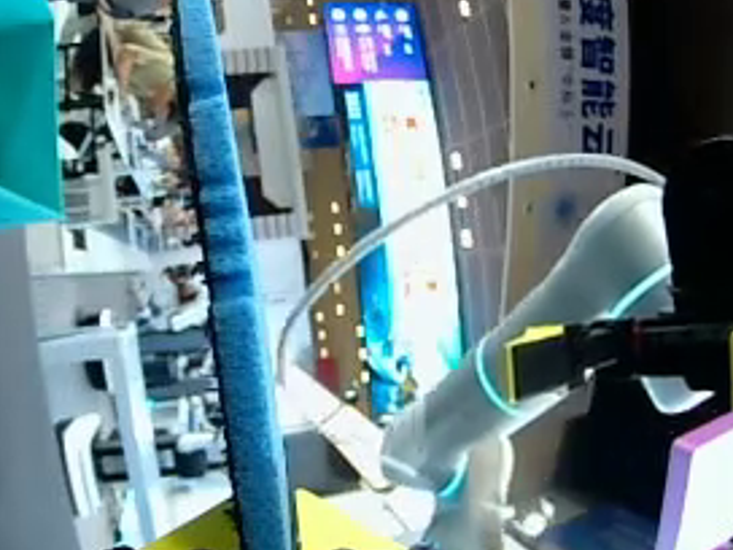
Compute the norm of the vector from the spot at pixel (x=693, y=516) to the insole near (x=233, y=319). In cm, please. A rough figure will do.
Around 262 cm, point to point.
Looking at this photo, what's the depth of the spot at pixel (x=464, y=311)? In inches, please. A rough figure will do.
Around 257 in.
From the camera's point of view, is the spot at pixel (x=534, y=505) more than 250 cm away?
yes
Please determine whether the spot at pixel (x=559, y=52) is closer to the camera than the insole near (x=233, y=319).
no
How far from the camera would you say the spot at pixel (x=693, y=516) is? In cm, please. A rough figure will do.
Around 200 cm.
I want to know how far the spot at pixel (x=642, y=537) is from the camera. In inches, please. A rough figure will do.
152 in or so.
